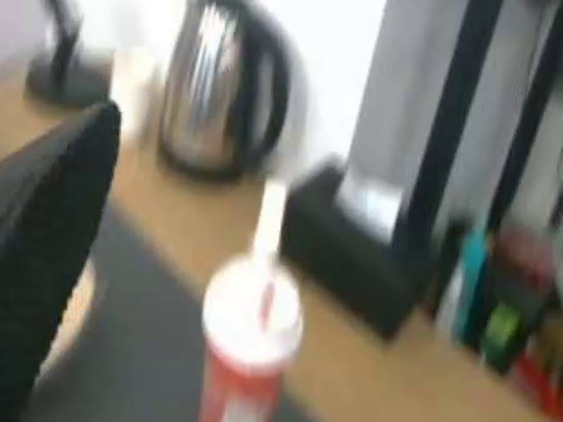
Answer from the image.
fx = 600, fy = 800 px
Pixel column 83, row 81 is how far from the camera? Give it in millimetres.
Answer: 1082 millimetres
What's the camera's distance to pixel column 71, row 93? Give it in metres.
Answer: 1.048 metres
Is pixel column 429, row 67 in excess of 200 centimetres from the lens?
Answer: Nope
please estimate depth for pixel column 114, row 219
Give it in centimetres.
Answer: 88.9 centimetres
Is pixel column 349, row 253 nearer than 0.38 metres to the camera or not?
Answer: Nope
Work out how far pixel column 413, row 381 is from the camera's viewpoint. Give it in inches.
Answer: 32.3 inches
